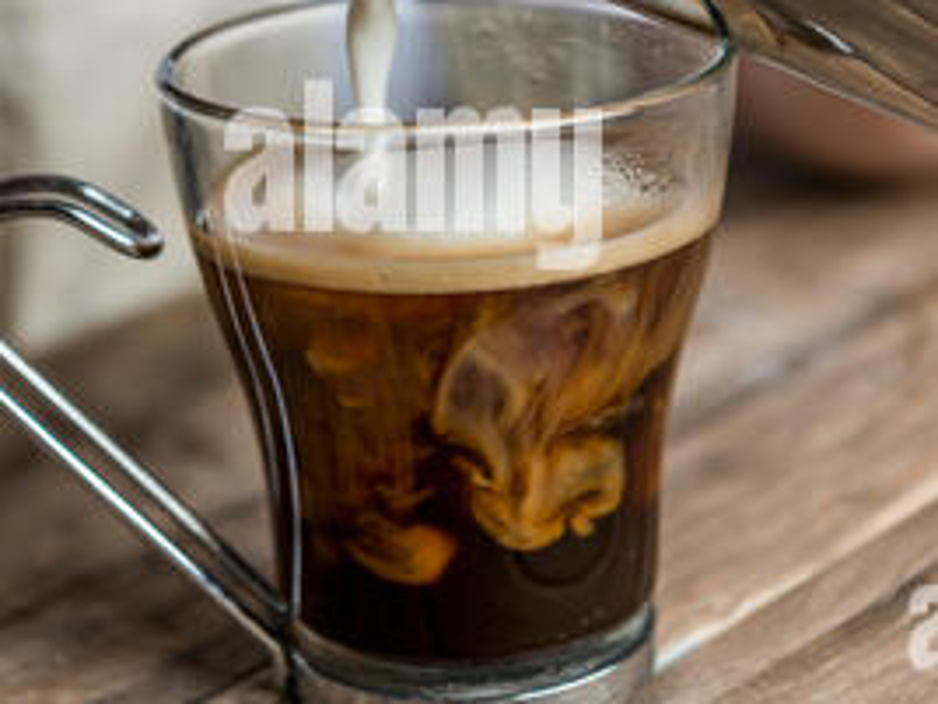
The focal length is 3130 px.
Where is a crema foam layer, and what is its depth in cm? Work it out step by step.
Position in the image: (463, 250)
Edge pixels: (204, 250), (715, 222)
Size in the image = sqrt((715 - 204)**2 + (250 - 222)**2) = 512 px
True size ~ 6.8 cm
Distance from the camera = focal length * true size / size in the image = 3130 * 6.8 / 512 = 41.6 cm
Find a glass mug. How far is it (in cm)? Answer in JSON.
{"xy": [421, 344], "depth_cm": 41.6}
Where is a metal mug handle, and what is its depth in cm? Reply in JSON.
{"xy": [61, 411], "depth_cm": 43.8}
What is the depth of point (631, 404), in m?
0.433
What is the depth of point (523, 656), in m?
0.433
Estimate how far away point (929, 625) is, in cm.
44.9
